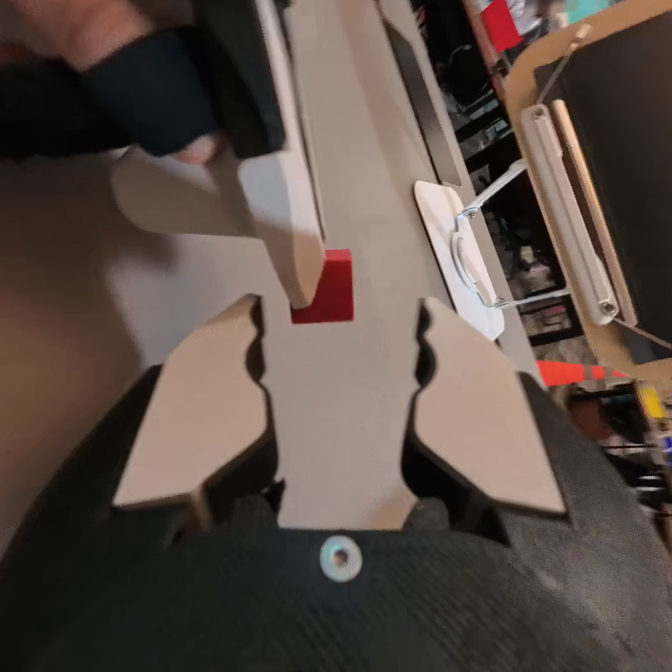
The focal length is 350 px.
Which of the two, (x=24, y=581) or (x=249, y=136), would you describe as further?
(x=249, y=136)

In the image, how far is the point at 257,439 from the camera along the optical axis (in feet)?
0.242

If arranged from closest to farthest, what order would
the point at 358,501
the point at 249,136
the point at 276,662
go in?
the point at 276,662 → the point at 249,136 → the point at 358,501

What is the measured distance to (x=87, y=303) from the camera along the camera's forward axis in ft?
0.462

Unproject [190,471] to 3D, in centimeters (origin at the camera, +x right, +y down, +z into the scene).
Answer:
(-2.7, 2.5, 6.8)

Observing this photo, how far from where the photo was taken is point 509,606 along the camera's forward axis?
48 mm

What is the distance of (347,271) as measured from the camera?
130 mm

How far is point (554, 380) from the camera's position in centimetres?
273.0

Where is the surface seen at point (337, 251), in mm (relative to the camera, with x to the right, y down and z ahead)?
(1, -33, 134)

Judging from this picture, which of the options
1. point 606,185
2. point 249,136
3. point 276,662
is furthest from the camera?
point 606,185

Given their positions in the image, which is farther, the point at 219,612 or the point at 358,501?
the point at 358,501

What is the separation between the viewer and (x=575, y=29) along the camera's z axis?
0.976 ft

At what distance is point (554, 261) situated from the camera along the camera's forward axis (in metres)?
1.518

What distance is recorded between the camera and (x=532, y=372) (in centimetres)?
58.3

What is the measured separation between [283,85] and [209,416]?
0.089 m

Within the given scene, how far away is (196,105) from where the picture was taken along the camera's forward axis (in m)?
0.085

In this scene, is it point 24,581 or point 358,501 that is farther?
point 358,501

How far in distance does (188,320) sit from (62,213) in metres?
0.065

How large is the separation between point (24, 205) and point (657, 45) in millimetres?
466

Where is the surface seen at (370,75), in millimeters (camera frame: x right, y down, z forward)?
(42, -313, 399)

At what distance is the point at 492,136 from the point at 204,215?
13.460ft

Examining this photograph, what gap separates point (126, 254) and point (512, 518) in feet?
0.556

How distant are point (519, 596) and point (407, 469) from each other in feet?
0.105
